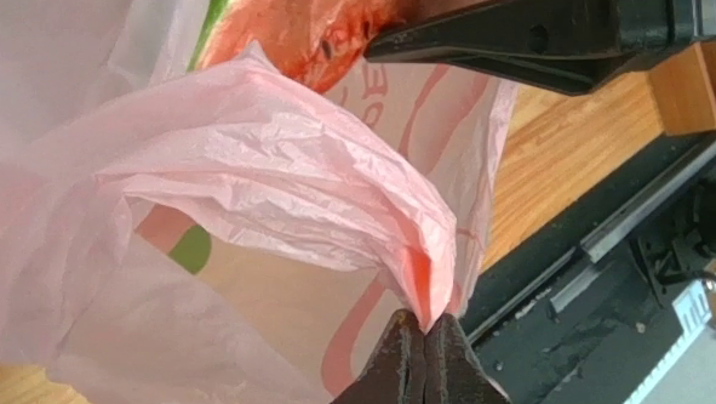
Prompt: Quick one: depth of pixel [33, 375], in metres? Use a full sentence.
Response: Pixel [33, 375] appears at a camera distance of 0.351 m.

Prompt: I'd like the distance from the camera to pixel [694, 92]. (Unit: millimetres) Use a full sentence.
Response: The distance between the lens and pixel [694, 92] is 612 mm.

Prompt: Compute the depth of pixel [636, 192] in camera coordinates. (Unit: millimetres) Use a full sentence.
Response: Measured from the camera, pixel [636, 192] is 617 mm away.

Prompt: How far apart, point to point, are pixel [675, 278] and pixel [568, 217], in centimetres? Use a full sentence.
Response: The real-world distance between pixel [675, 278] and pixel [568, 217] is approximately 12.9 cm.

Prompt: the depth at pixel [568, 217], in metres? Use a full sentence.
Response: Seen from the camera, pixel [568, 217] lies at a depth of 0.568 m.

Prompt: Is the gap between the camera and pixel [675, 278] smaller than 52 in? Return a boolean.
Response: true

